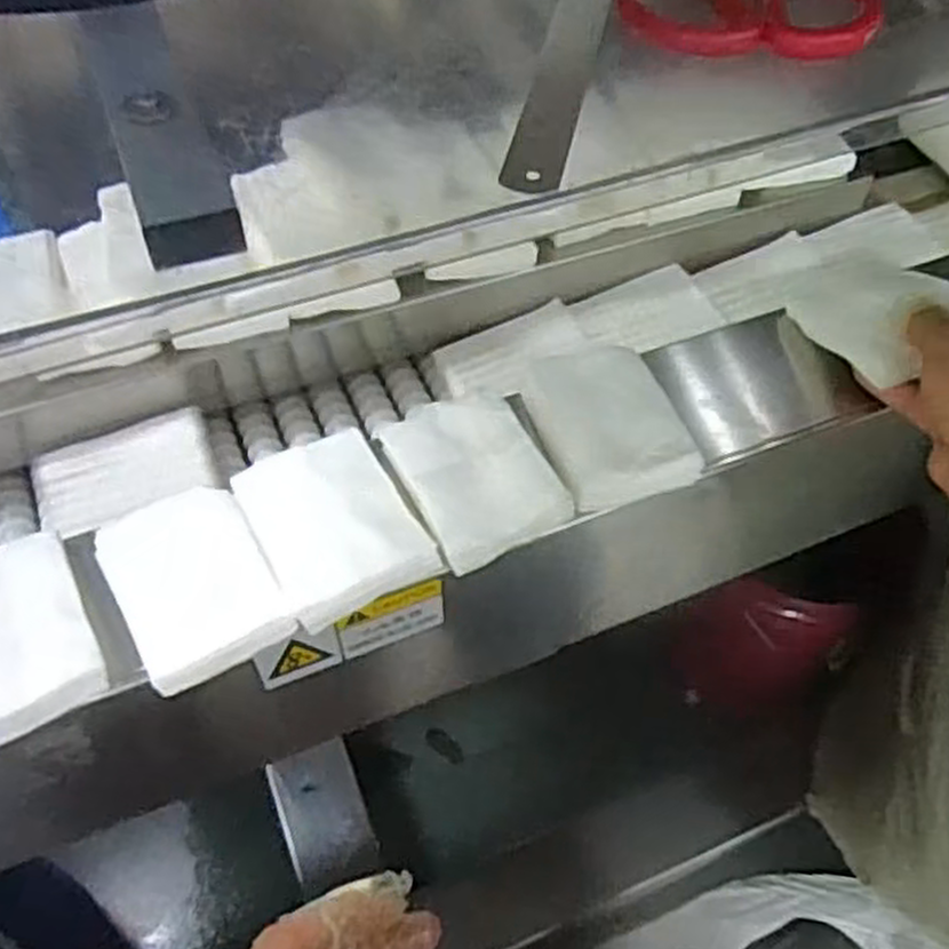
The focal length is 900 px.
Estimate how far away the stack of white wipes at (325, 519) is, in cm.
46.7
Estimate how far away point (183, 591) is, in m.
0.44
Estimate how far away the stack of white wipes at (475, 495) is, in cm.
48.4
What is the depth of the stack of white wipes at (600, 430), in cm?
51.0
